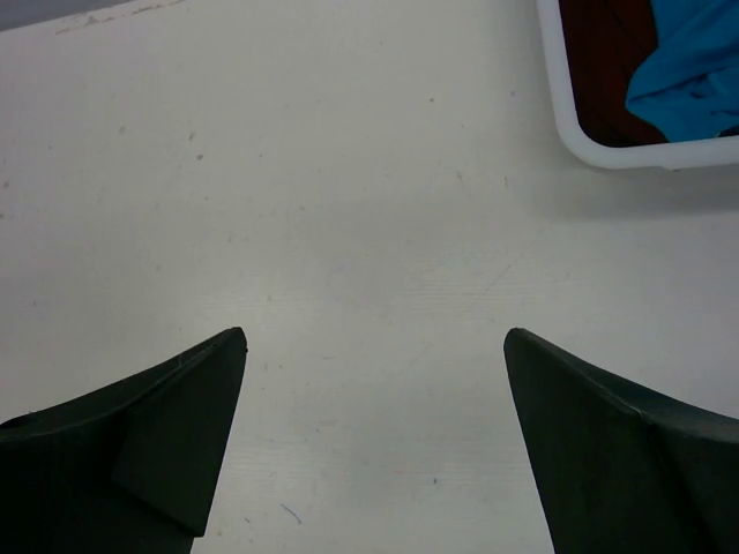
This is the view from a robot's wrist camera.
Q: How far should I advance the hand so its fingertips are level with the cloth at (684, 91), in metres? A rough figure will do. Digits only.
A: 0.22
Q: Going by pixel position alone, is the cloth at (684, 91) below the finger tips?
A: no
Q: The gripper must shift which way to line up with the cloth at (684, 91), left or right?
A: right
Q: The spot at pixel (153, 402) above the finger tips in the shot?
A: no
